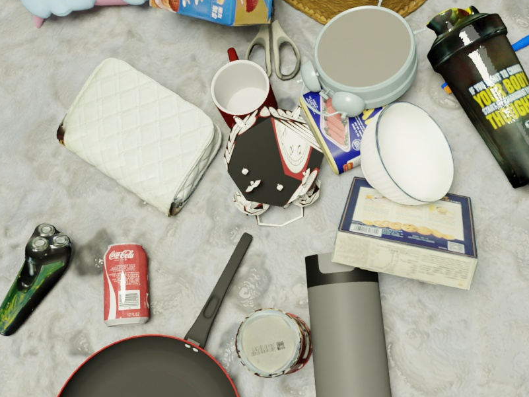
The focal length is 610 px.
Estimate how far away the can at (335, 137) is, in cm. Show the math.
Edge pixels: (300, 107), (382, 107)
Actual size ≈ 10.3 cm
Size in the image = 382 − 300 = 82 px
Depth = focal length × actual size / size in the image = 610 × 10.3 / 82 = 76.6 cm
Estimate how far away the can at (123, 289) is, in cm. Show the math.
Edge pixels: (124, 243), (126, 324)
Actual size ≈ 10.0 cm
Size in the image = √((126 − 124)² + (324 − 243)²) = 81 px
Depth = focal length × actual size / size in the image = 610 × 10.0 / 81 = 75.3 cm
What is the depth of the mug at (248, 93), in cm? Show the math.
Edge pixels: (227, 48), (256, 110)
Actual size ≈ 8.7 cm
Size in the image = √((256 − 227)² + (110 − 48)²) = 68 px
Depth = focal length × actual size / size in the image = 610 × 8.7 / 68 = 78.0 cm
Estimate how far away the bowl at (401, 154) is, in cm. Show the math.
Edge pixels: (407, 102), (407, 205)
Actual size ≈ 11.7 cm
Size in the image = 205 − 102 = 103 px
Depth = focal length × actual size / size in the image = 610 × 11.7 / 103 = 69.3 cm
